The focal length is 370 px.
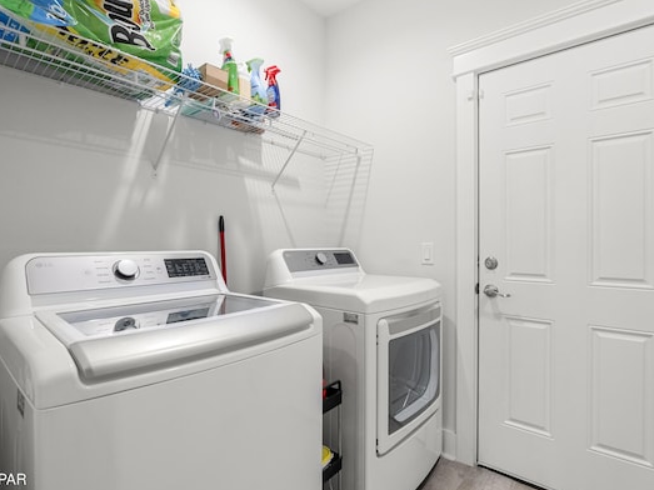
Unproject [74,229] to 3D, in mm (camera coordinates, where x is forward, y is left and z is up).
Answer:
(1451, 975, 62)

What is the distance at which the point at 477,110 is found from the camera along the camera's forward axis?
6.20 feet

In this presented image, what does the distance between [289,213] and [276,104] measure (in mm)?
665

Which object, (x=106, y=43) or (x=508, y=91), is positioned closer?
(x=106, y=43)

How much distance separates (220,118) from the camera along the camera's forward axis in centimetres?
183

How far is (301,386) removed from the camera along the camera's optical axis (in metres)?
1.16

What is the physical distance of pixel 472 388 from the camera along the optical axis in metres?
1.91

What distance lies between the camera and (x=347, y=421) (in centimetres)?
150

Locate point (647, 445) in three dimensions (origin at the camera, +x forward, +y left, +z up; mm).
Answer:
(1475, -1293, -809)

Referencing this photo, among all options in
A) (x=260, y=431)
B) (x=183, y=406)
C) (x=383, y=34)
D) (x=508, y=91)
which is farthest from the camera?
(x=383, y=34)

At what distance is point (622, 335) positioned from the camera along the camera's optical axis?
60.4 inches

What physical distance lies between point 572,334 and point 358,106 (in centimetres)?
177

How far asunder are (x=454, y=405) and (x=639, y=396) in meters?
0.80

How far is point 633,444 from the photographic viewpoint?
59.2 inches

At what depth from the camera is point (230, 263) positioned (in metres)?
1.99

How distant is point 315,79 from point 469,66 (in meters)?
1.07

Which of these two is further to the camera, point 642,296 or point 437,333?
point 437,333

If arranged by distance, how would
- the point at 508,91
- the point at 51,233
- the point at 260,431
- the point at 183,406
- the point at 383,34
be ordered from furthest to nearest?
the point at 383,34
the point at 508,91
the point at 51,233
the point at 260,431
the point at 183,406

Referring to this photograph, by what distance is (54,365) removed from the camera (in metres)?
0.73

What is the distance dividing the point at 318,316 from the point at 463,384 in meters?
1.12

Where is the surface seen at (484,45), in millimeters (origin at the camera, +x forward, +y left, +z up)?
(1841, -808, 1022)

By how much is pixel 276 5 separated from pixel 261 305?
1.93m

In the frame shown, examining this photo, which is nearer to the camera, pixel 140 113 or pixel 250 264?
pixel 140 113
